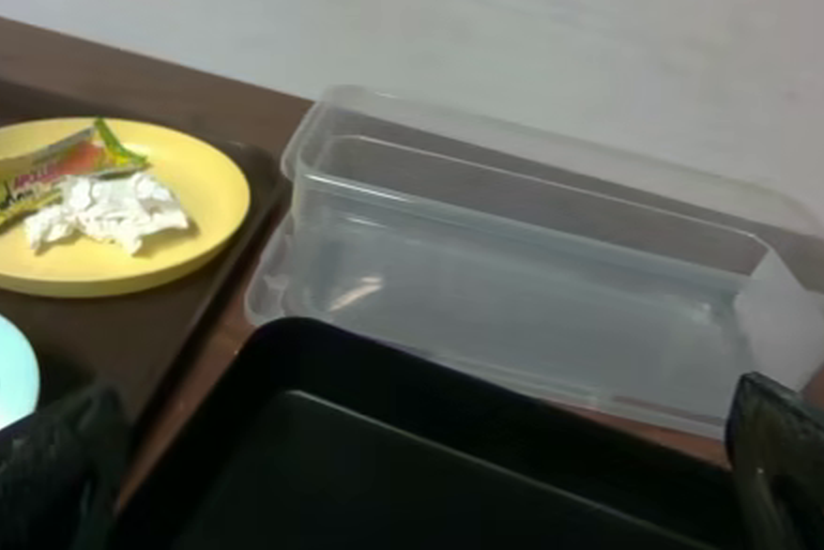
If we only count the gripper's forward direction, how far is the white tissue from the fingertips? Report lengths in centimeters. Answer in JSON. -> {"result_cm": 24.8}
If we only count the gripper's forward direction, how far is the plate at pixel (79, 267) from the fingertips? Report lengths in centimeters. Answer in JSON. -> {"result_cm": 21.8}
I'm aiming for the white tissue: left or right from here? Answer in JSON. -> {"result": "left"}
